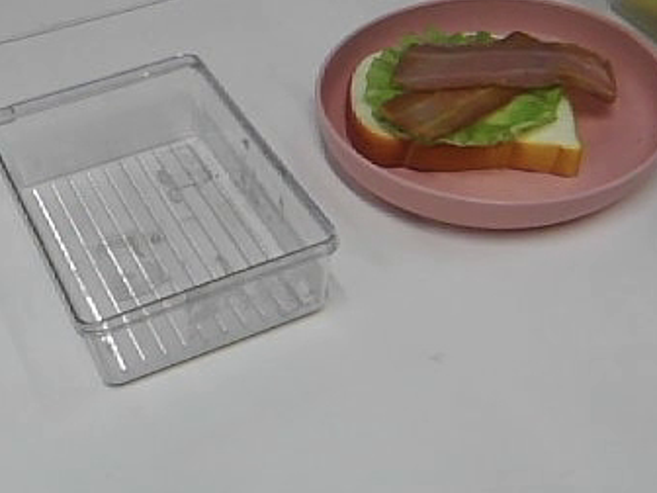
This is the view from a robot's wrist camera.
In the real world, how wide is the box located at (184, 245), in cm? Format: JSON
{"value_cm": 13.6}
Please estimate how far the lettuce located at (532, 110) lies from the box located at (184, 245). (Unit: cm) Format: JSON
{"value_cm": 21.4}
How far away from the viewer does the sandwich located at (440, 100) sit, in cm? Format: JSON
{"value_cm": 55.5}
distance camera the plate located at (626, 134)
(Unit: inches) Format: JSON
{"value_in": 22.5}
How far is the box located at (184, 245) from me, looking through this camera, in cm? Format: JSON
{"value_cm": 53.8}
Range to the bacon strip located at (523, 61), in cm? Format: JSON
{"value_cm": 56.8}
